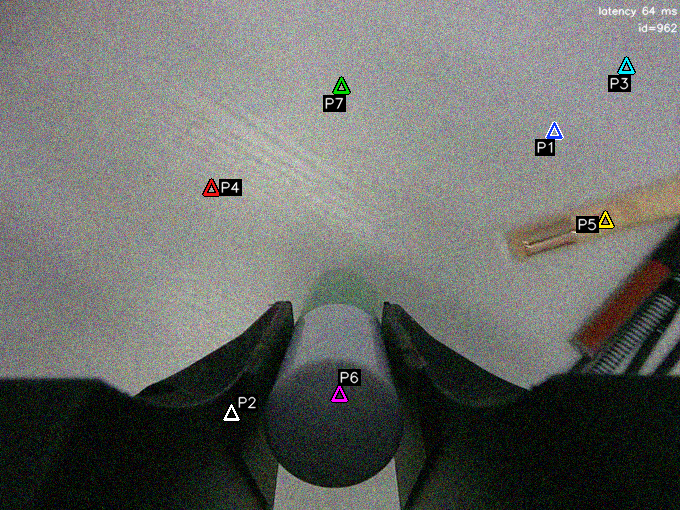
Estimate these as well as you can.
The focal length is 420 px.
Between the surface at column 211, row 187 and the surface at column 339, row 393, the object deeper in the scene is the surface at column 211, row 187.
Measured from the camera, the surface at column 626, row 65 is 9.1 inches away.
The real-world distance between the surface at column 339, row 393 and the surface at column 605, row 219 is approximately 7.9 inches.
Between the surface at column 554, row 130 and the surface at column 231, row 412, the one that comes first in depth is the surface at column 231, row 412.
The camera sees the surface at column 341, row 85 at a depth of 8.8 inches.
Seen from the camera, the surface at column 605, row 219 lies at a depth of 8.7 inches.
